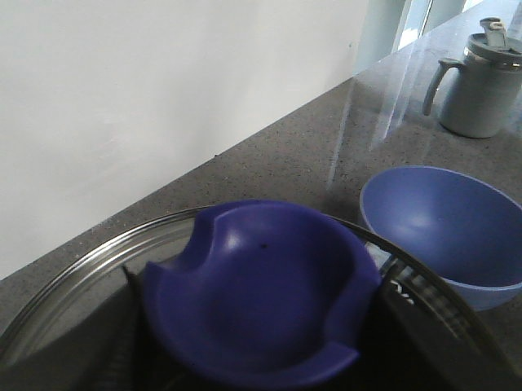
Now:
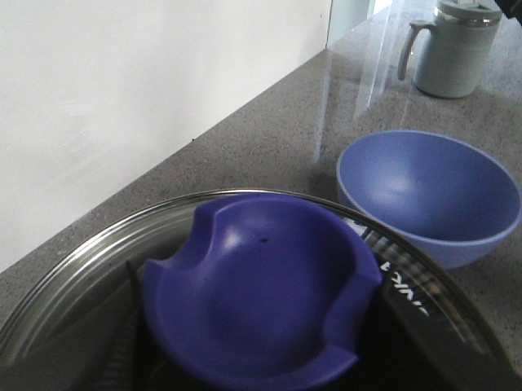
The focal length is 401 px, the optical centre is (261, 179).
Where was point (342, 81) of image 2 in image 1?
[367, 110]
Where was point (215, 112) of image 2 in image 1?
[240, 130]
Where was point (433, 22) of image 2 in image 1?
[462, 61]
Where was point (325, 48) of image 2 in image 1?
[352, 77]
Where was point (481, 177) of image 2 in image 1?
[505, 221]
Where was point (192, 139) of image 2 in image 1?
[215, 155]
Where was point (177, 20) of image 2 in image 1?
[214, 40]
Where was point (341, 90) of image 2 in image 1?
[364, 119]
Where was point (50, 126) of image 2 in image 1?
[84, 132]
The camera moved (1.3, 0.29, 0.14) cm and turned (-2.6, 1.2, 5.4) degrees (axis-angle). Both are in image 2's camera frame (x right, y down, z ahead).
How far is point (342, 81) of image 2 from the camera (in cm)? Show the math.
In image 1: (367, 110)
Lens distortion: small
Corrected for the turn = (367, 110) rotated by (2.6, -1.2, -5.4) degrees = (351, 82)
Shift in x = 351 - 342 = 9 px, too small to triangulate
Depth ≈ 62.4 cm
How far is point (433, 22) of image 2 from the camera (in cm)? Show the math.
In image 1: (462, 61)
Lens distortion: small
Corrected for the turn = (462, 61) rotated by (2.6, -1.2, -5.4) degrees = (442, 24)
Shift in x = 442 - 433 = 9 px, too small to triangulate
Depth ≈ 55.5 cm
